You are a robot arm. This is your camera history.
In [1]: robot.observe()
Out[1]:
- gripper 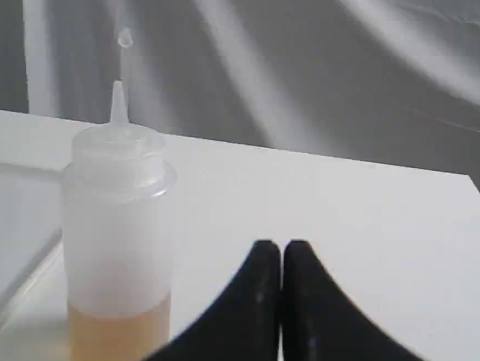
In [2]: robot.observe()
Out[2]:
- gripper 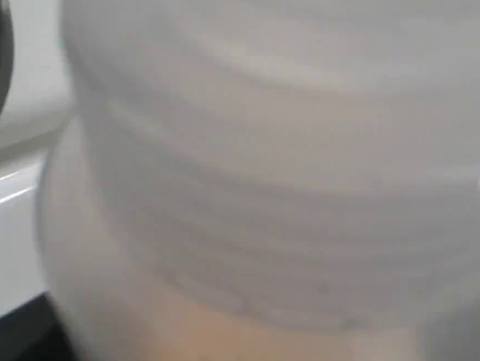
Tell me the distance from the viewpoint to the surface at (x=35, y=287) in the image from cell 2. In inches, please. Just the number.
9.8

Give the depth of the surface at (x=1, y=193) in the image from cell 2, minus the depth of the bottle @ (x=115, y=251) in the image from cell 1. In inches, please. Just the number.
-2.6

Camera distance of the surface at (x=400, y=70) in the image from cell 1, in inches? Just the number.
44.9

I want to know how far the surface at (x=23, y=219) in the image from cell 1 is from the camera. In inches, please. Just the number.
20.1

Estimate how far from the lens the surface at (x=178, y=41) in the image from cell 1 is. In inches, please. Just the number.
46.9

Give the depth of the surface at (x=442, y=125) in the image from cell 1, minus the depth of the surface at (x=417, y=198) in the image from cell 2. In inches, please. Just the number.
36.1

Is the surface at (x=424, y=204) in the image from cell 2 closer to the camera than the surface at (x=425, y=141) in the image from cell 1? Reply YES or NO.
YES

